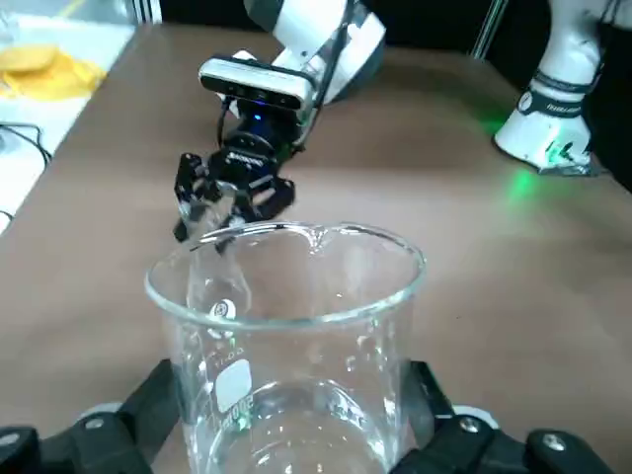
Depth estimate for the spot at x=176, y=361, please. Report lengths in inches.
5.5 in from the camera.
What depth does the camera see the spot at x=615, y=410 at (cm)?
I'd say 47.5 cm.
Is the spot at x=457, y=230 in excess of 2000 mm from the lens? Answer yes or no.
No
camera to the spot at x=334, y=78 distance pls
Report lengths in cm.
That's 44.0 cm.
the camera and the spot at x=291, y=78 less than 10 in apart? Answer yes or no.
No
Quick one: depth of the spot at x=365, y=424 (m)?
Around 0.189 m.
